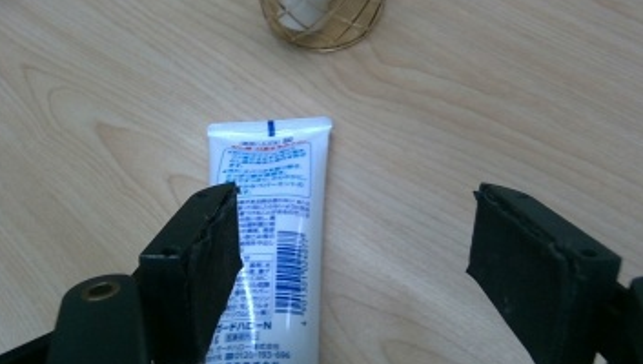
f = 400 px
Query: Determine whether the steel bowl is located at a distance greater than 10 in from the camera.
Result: I can't see the steel bowl here.
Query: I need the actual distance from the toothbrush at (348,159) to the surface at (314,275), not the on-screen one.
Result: I'd need a view that shows the toothbrush, and this one doesn't.
Query: Give the pixel coordinates of the tube.
Result: (274,239)
